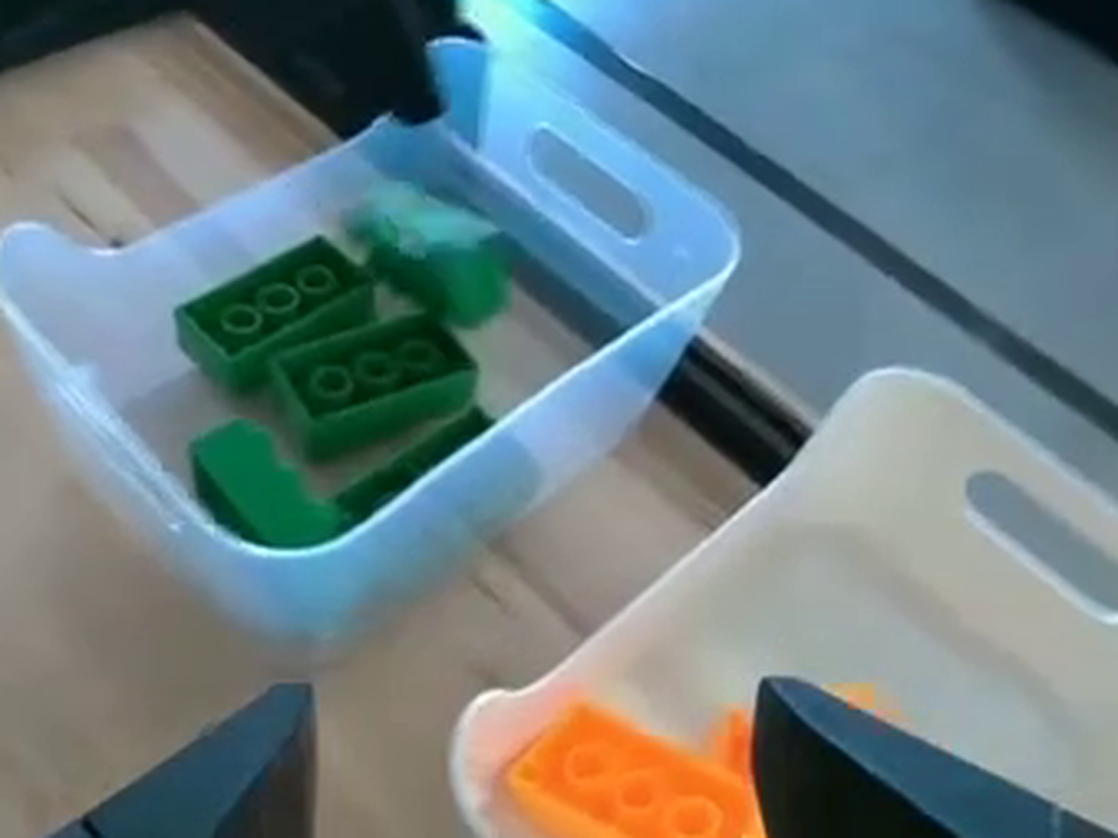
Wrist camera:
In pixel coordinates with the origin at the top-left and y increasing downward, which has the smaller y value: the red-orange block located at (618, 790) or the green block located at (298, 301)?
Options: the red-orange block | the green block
the green block
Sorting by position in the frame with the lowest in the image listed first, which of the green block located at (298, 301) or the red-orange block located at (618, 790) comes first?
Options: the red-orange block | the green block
the red-orange block
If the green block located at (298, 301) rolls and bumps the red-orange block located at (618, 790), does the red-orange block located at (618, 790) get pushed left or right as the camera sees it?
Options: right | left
right
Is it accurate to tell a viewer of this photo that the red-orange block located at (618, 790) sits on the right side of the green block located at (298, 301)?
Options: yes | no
yes
